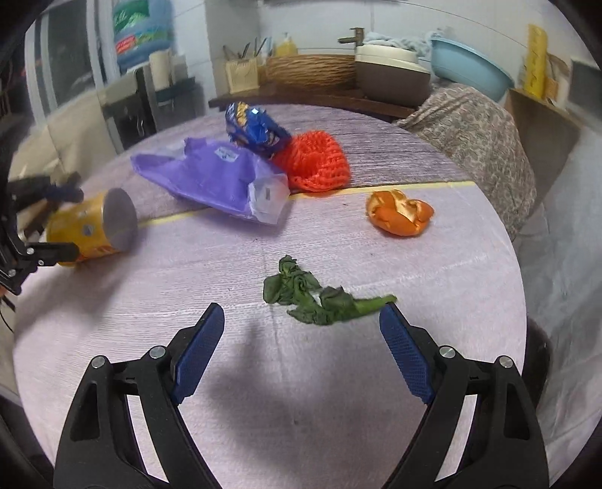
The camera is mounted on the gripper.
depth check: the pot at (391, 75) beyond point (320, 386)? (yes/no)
Yes.
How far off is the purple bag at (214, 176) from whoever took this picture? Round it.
21 cm.
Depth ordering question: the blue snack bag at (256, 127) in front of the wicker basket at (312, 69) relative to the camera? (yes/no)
Yes.
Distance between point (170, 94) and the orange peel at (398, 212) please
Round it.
95 cm.
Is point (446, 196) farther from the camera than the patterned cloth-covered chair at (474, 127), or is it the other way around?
The patterned cloth-covered chair at (474, 127).
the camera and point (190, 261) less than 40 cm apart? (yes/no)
Yes.
